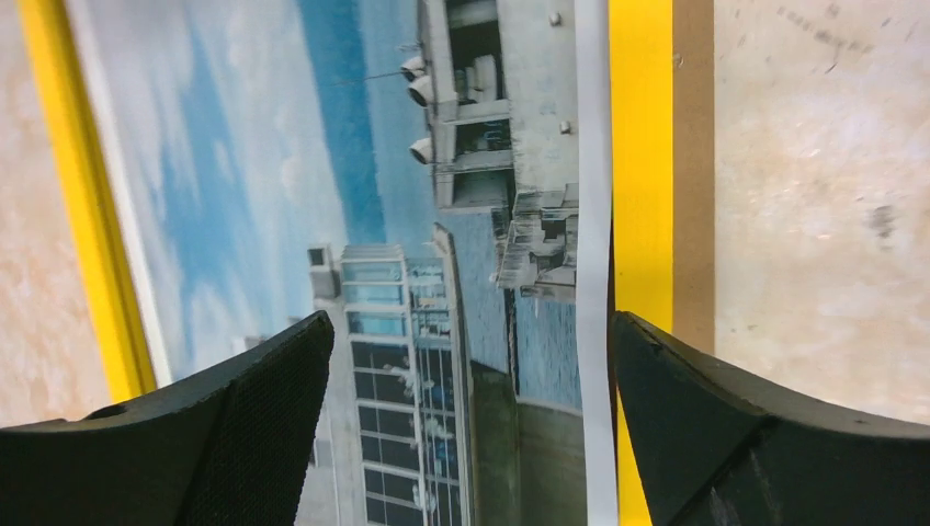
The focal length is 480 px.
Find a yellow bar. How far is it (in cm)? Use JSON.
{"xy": [46, 30], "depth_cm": 26.7}
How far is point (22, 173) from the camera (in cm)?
32.6
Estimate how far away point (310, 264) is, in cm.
24.9
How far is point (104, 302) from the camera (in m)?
0.29
